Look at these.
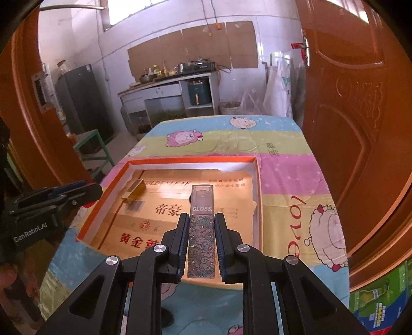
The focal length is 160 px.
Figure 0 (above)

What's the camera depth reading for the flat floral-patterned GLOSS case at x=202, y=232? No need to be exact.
119 millimeters
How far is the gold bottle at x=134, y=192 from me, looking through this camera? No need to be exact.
296 millimeters
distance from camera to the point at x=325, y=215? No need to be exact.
202 millimeters
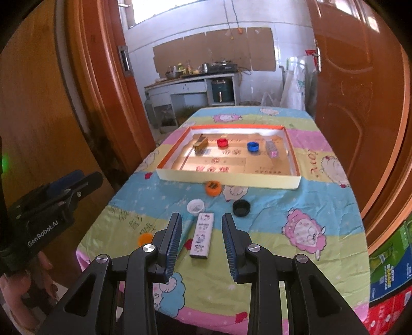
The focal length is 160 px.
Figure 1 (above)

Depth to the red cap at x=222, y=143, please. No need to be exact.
416 millimeters
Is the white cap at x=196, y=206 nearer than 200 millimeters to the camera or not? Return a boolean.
false
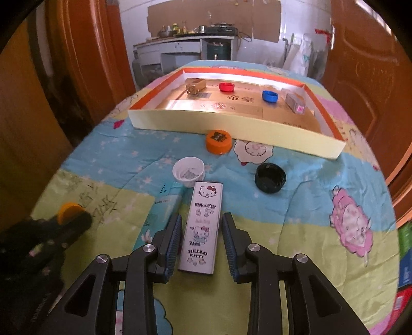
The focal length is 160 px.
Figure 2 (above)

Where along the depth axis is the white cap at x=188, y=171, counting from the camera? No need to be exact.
149 millimeters
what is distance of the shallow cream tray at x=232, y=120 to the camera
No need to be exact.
171 millimeters
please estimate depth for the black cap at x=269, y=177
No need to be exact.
142 millimeters
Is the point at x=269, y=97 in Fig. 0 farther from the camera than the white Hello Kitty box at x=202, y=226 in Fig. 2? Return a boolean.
true
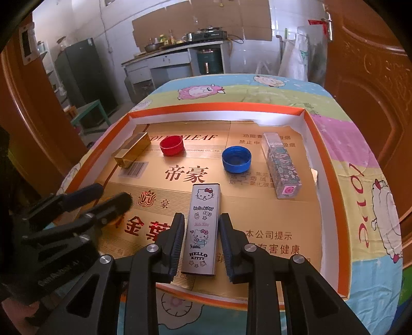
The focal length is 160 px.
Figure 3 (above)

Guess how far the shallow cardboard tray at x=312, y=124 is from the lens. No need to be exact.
155 millimeters
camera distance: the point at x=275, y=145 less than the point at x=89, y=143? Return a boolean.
true
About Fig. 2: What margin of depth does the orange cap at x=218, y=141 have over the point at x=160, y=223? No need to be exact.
54 millimeters
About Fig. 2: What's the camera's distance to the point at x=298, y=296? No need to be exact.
44 millimeters
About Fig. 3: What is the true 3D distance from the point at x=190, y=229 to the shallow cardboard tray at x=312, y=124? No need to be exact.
185 millimeters
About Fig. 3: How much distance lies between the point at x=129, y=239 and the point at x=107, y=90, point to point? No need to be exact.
2889 millimeters
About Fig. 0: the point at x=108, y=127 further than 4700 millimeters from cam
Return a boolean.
false
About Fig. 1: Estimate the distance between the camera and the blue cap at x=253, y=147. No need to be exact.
373 millimeters
